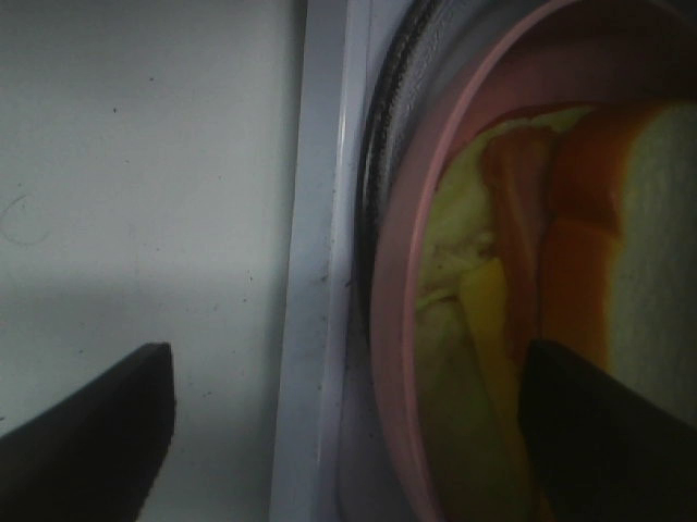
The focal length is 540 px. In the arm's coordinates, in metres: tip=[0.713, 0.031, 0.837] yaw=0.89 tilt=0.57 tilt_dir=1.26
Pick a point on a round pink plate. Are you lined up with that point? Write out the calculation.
Round pink plate: pixel (392, 359)
Spot straight below the gripper: (214, 289)
Gap right in the image ≈ 0.017 m
Gap up in the image ≈ 0.000 m
Image right, in the arm's axes = (cos(yaw), sin(yaw)) = (cos(0.89), sin(0.89)) = (0.629, 0.777)
Image up, in the arm's axes = (-sin(yaw), cos(yaw)) = (-0.777, 0.629)
Move = gap right × image right + gap up × image up = 0.017 × (0.629, 0.777) + 0.000 × (-0.777, 0.629) = (0.011, 0.013) m
Goal = tip + move = (0.713, 0.031) + (0.011, 0.013) = (0.724, 0.044) m
Length of the move = √(0.011² + 0.013²) = 0.017 m
Lined up (within 0.02 m)? 0.017 < 0.02, so yes
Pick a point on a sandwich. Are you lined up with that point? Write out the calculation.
Sandwich: pixel (513, 325)
Spot straight below the gripper: (214, 289)
Gap right in the image ≈ 0.063 m
Gap up in the image ≈ 0.000 m
Image right, in the arm's axes = (cos(yaw), sin(yaw)) = (cos(0.89), sin(0.89)) = (0.629, 0.777)
Image up, in the arm's axes = (-sin(yaw), cos(yaw)) = (-0.777, 0.629)
Move = gap right × image right + gap up × image up = 0.063 × (0.629, 0.777) + 0.000 × (-0.777, 0.629) = (0.040, 0.049) m
Goal = tip + move = (0.713, 0.031) + (0.040, 0.049) = (0.753, 0.080) m
Length of the move = √(0.040² + 0.049²) = 0.063 m
Lined up (within 0.02 m)? 0.063 ≥ 0.02, so no
